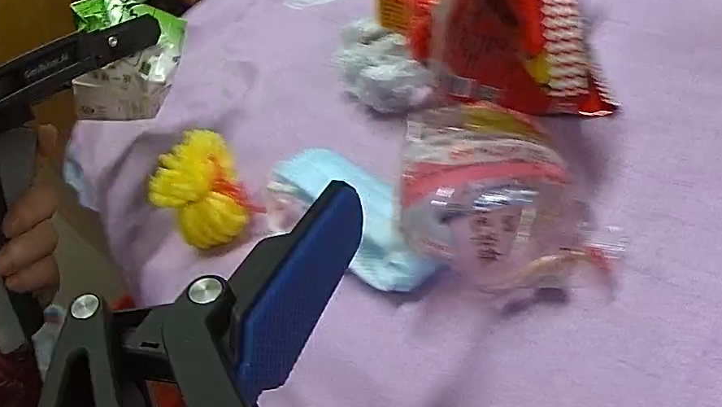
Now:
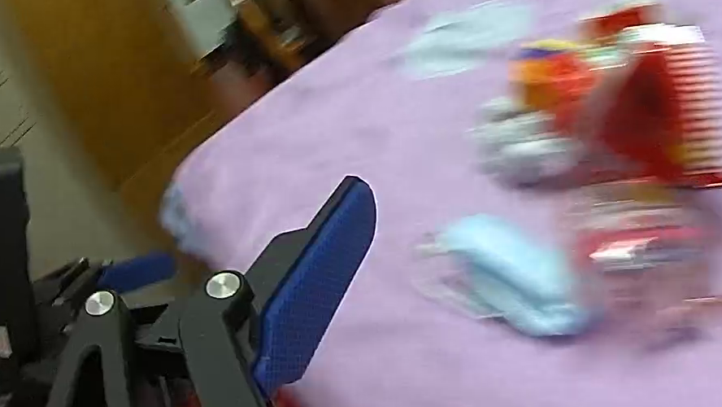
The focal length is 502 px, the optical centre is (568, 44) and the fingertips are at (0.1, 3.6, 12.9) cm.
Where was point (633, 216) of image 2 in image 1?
[485, 148]
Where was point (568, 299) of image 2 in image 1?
[405, 246]
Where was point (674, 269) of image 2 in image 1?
[537, 213]
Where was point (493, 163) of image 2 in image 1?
[351, 91]
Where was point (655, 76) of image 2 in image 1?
out of view
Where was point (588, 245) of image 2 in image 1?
[425, 182]
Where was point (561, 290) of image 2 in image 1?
[399, 236]
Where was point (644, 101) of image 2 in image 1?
[497, 8]
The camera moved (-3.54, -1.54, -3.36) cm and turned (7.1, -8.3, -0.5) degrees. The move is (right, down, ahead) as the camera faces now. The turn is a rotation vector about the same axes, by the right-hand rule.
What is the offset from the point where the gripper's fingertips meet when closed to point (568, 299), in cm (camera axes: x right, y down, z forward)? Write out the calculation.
Same point in image 1: (405, 246)
Lens distortion: too large to triangulate
Depth ≈ 19.3 cm
Right of the camera ≈ 0.0 cm
Down from the camera ≈ 10.8 cm
Offset = (right, down, depth) − fingertips = (0.0, 10.8, 19.3) − (0.1, 3.6, 12.9) = (-0.1, 7.2, 6.4) cm
If I closed now, would that point be between the fingertips? no
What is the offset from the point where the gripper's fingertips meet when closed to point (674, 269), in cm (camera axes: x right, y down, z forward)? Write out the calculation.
Same point in image 1: (537, 213)
Lens distortion: too large to triangulate
Depth ≈ 18.0 cm
Right of the camera ≈ 4.2 cm
Down from the camera ≈ 8.8 cm
Offset = (right, down, depth) − fingertips = (4.2, 8.8, 18.0) − (0.1, 3.6, 12.9) = (4.1, 5.2, 5.1) cm
If I closed now, would that point be between the fingertips? no
